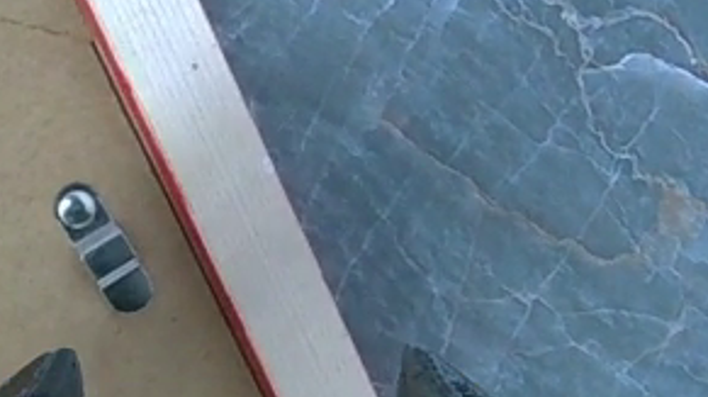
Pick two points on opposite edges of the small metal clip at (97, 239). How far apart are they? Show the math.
Real span ≈ 2.3 cm
Edge pixels: (65, 187), (141, 308)
Span in the image = √((141 − 65)² + (308 − 187)²) = 143 px
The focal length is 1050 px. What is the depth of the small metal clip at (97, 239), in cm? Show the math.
Distance from the camera = focal length × real span ÷ span in the image = 1050 × 2.3 ÷ 143 = 16.9 cm
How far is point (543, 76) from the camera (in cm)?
19.8
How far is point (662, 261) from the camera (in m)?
0.212
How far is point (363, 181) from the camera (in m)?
0.191
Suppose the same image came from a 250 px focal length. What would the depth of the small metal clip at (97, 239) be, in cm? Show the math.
Distance from the camera = focal length × real span ÷ span in the image = 250 × 2.3 ÷ 143 = 4.0 cm
